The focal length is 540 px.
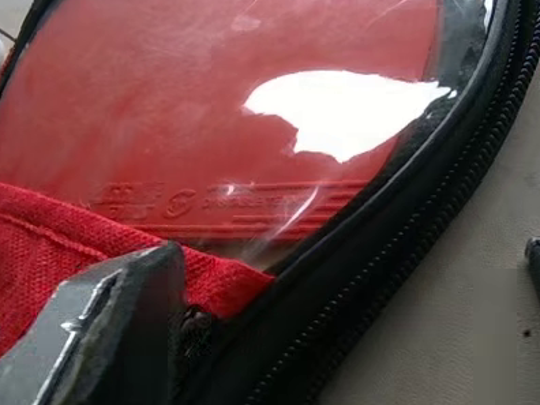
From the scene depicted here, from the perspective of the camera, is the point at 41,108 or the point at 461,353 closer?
the point at 461,353

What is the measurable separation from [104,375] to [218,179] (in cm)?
5.9

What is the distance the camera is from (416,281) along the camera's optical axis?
0.352 ft

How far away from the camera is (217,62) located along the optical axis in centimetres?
13.5

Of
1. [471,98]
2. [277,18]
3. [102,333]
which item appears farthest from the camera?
[277,18]

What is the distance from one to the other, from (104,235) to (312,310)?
0.164ft

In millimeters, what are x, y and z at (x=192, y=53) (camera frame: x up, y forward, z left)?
(39, 141, 20)

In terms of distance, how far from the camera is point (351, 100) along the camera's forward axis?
0.109 m

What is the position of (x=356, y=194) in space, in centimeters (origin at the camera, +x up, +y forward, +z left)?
(0.1, 9.5, -1.5)

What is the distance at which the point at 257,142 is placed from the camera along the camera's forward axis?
4.53 inches

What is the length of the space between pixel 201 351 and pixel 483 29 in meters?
0.080

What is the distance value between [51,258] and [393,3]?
9.5 centimetres

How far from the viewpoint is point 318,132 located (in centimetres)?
10.8

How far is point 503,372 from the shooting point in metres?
0.093

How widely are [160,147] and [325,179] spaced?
47mm

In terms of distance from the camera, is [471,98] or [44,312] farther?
[471,98]

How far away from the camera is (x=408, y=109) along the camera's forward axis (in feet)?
0.330

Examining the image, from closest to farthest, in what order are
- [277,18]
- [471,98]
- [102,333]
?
[102,333] → [471,98] → [277,18]

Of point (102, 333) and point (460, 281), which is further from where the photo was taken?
point (460, 281)

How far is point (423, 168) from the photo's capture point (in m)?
0.093

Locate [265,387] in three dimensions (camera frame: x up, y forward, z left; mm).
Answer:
(-31, 90, 1)

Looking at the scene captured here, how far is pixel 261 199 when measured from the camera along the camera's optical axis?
10.6cm
